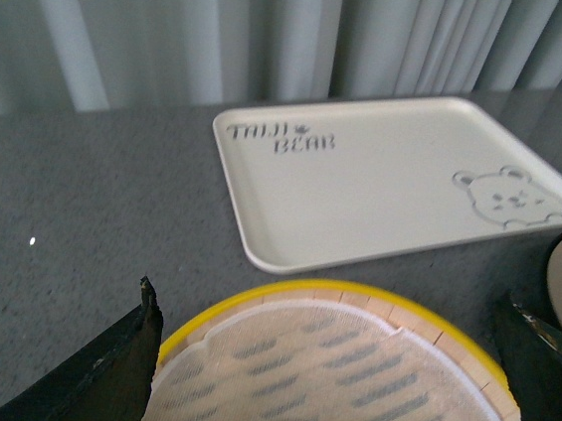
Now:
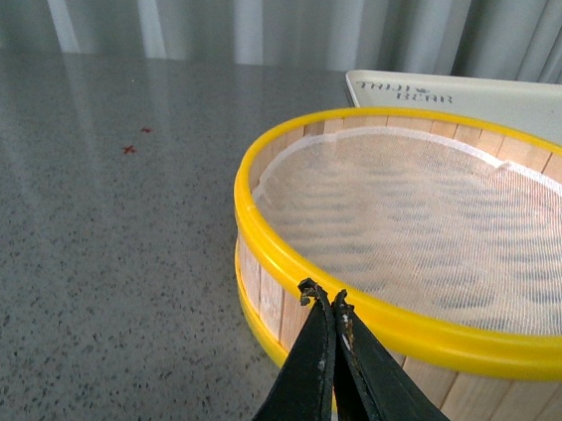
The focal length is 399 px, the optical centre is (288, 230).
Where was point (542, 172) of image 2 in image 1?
[436, 344]
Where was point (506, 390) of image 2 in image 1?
out of view
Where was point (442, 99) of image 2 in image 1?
[324, 143]
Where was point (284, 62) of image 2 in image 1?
[140, 102]
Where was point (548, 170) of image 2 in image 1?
[442, 344]
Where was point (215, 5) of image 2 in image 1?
[31, 46]
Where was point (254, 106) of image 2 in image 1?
[107, 205]
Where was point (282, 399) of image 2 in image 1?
on the gripper
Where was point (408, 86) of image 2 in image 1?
[286, 125]
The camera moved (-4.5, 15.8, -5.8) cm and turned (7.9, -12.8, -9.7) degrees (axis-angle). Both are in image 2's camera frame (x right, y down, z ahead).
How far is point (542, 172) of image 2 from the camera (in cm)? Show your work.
Match in image 1: (436, 344)
Lens distortion: small
Corrected for the turn = (436, 344) rotated by (-7.9, 12.8, 9.7) degrees = (530, 461)
Shift in y = 461 - 172 = 289 px
Pixels from centre = 461 - 230 = 231 px
Depth = (focal length * move down - pixels from centre * move ahead) / shift = (399 * 15.8 - 231 * (-5.8)) / 289 = (6304.2 - (-1339.8)) / 289 = 7644 / 289 = 26.4 cm
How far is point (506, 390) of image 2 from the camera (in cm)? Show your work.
Match in image 1: out of view, so can't triangulate
Depth: about 13.2 cm
